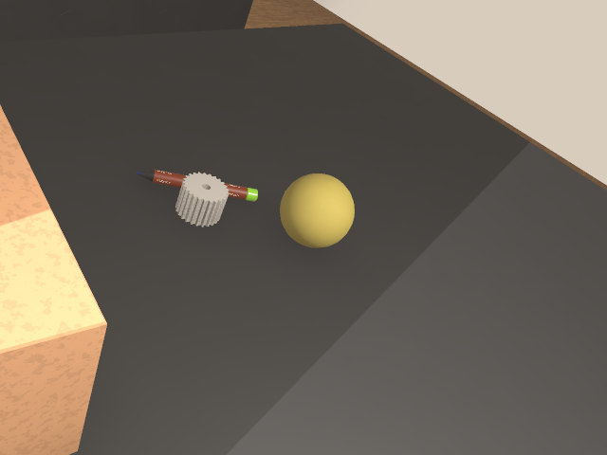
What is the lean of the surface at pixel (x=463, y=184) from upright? 90°
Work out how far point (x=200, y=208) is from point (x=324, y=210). 9 cm
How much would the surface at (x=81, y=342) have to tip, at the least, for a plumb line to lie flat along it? 0°
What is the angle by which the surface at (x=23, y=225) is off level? 0°
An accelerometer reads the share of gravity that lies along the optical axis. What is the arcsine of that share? 35°
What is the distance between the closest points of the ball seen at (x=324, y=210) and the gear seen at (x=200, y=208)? 4 cm
